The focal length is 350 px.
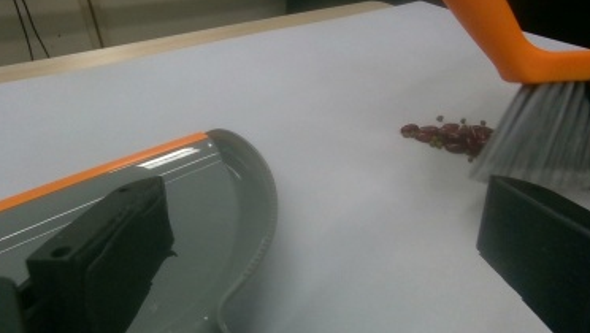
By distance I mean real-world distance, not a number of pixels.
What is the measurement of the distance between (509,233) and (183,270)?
150 mm

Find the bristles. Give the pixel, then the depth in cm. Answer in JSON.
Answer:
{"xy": [549, 137], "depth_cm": 19.8}

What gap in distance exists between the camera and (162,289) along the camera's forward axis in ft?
0.542

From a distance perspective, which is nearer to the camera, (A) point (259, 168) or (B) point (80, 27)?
(A) point (259, 168)

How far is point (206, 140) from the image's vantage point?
9.73 inches

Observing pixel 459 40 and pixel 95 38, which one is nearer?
pixel 459 40

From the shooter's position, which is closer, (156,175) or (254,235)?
(254,235)

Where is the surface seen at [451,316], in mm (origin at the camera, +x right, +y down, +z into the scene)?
(75, 72, 165)

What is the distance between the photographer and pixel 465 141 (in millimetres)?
279

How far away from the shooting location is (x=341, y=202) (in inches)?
8.68

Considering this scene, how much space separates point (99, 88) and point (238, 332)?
266 mm

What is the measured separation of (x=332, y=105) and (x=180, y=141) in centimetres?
14.0

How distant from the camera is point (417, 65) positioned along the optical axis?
0.398 metres

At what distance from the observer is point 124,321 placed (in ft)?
0.234

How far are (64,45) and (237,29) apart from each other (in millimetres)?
1037

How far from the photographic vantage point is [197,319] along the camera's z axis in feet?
0.507

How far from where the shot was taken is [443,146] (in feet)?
0.898

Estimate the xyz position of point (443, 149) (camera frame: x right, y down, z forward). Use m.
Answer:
(0.116, -0.013, 0.271)
